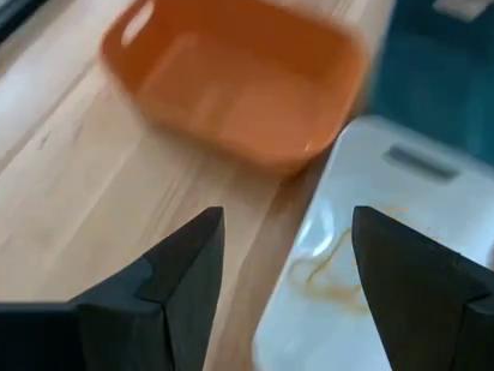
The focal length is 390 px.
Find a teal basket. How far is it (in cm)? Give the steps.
Position in the image: (443, 93)
Endpoints: (444, 142), (492, 2)
Span in pixels = √((492 - 444)² + (142 - 2)²) = 148 px
Physical span ≈ 15.7 cm
Depth = focal length · physical span / span in pixels = 390 · 15.7 / 148 = 41.4 cm
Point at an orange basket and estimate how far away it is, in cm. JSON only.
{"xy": [238, 69], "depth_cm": 41.0}
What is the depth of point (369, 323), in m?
0.304
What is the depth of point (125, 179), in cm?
34.5
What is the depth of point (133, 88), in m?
0.371
